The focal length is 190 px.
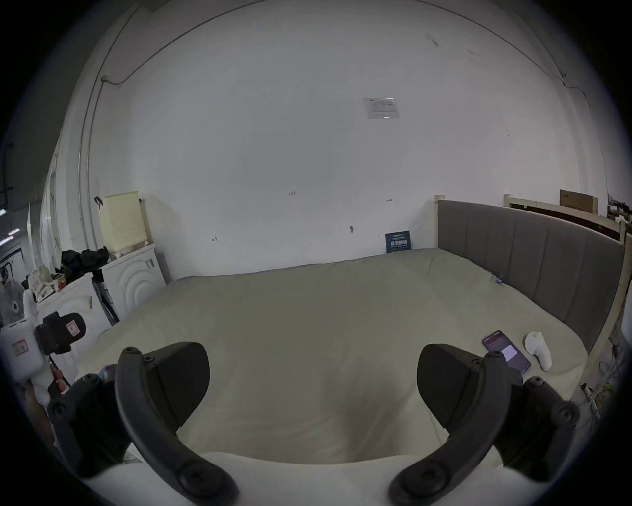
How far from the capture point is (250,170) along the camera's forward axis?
1.093 metres

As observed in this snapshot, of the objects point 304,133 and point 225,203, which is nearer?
point 304,133

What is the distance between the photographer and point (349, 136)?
1.011 meters

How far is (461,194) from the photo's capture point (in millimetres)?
1058

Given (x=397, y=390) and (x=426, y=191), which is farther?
(x=426, y=191)

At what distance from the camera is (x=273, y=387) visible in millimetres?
365

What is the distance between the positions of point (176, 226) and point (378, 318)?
5.074 feet

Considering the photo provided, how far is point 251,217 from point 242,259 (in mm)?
308

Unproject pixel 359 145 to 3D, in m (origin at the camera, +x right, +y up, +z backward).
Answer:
(0.271, 0.671, -1.026)

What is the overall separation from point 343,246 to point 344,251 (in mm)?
33

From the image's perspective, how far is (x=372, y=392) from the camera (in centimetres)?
31.9

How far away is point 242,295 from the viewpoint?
882 millimetres

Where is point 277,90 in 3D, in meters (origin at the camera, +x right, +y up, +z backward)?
(-0.254, 1.083, -0.922)

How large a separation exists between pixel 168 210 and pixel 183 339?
1.167m

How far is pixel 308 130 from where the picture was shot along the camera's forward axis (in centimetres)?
101.0

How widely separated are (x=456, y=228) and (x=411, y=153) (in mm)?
569

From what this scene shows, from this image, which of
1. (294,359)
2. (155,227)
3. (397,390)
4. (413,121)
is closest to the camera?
(397,390)

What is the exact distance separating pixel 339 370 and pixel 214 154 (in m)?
1.405

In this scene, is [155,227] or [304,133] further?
[155,227]

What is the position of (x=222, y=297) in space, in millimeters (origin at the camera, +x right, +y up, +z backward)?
(-481, -230, -871)

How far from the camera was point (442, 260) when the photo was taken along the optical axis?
84.3cm

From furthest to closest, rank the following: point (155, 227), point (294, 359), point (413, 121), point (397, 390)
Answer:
1. point (155, 227)
2. point (413, 121)
3. point (294, 359)
4. point (397, 390)

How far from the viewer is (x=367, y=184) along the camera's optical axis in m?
1.095
